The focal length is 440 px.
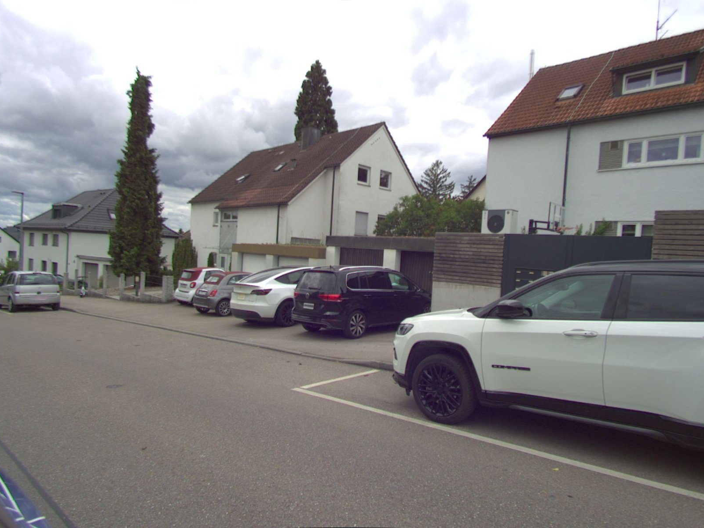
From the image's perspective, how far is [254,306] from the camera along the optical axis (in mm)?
11617

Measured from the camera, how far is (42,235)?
1822 inches

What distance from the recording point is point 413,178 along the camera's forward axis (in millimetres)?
28401

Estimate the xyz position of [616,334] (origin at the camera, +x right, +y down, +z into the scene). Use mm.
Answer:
(2085, 540, 3475)

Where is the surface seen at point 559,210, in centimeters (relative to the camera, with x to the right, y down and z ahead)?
(786, -195, 1665)

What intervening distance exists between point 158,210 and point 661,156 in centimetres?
2602

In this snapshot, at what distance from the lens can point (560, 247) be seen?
8339mm

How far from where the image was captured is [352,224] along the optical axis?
2488 centimetres

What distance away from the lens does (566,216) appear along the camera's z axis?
16440 millimetres

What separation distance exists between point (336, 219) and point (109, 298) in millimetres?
12735

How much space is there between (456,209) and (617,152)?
6.34m

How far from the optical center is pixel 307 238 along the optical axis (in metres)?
24.3

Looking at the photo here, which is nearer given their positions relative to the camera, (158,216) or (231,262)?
(231,262)

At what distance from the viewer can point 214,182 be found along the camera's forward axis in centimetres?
3424

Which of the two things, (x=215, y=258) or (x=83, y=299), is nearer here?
(x=83, y=299)

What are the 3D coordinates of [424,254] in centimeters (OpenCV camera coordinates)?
(234, -31, 1417)

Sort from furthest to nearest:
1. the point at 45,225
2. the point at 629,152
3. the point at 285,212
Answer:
the point at 45,225 > the point at 285,212 > the point at 629,152

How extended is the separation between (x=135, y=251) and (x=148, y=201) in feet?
10.1

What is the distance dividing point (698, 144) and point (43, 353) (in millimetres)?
21149

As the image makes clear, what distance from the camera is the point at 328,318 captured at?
31.6ft

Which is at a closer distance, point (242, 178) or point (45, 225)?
point (242, 178)

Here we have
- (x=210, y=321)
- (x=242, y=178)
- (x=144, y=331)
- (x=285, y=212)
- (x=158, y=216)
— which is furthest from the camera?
(x=242, y=178)

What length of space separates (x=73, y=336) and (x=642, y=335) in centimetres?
1147
